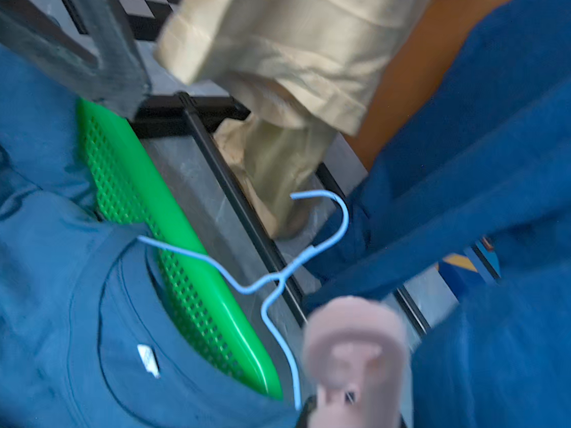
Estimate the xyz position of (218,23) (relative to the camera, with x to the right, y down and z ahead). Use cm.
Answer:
(-2.0, -5.7, 11.8)

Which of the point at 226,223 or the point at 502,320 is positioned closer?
the point at 502,320

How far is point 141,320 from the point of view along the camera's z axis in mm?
265

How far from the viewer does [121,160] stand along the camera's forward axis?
0.321 m

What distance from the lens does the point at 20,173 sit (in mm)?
331

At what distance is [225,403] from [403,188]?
28.1cm

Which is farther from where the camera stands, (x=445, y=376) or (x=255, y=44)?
(x=255, y=44)

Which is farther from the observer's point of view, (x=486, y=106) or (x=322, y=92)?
(x=486, y=106)

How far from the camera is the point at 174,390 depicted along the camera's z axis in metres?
0.240

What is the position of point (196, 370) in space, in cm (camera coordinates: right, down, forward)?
(-5.7, 9.8, 24.4)

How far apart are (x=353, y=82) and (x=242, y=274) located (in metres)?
0.282

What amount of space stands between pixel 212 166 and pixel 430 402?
1.235 feet

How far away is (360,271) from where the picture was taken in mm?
263

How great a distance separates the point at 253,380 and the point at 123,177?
7.55 inches

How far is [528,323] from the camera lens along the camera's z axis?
3.67 inches

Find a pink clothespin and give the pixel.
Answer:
(353,411)

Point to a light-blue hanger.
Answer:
[277, 277]

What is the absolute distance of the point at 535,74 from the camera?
24.3 cm

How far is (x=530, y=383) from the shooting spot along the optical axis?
0.087m
